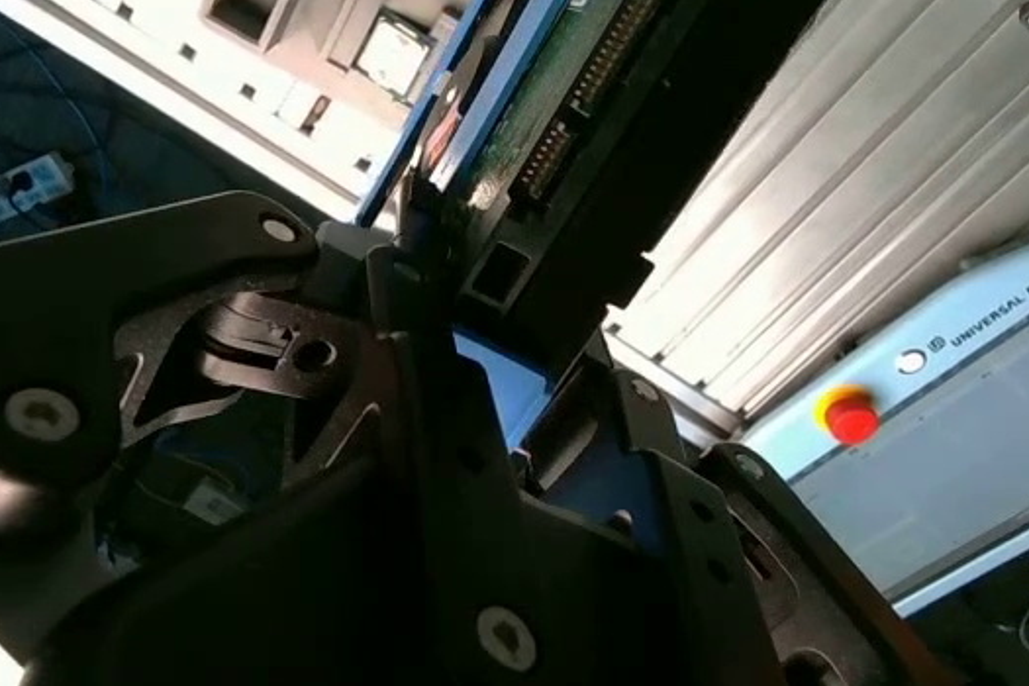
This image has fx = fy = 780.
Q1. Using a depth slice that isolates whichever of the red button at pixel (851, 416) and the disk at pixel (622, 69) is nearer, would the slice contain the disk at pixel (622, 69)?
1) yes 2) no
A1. 1

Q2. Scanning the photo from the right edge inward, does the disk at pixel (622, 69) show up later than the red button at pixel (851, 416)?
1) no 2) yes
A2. 2

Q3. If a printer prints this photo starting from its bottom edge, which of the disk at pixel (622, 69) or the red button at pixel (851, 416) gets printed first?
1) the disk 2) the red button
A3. 2

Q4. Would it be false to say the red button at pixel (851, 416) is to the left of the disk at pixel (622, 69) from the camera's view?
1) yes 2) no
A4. 1

